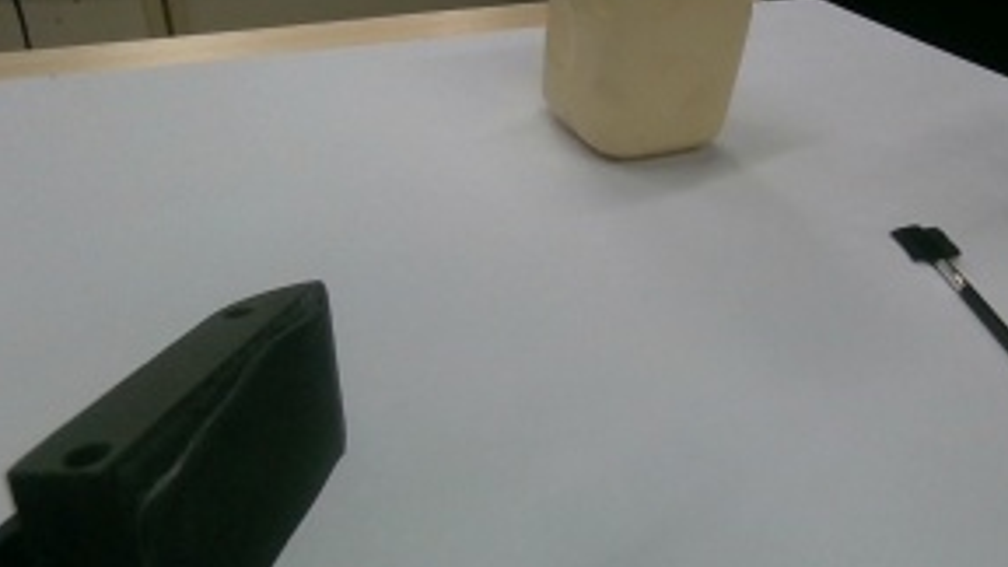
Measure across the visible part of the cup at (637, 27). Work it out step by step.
Real span ~ 9.7 cm
Edge pixels: (547, 20), (742, 37)
Apparent span = sqrt((742 - 547)**2 + (37 - 20)**2) = 196 px
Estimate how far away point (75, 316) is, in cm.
24.5
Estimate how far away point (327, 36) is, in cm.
51.8
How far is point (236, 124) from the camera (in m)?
0.362
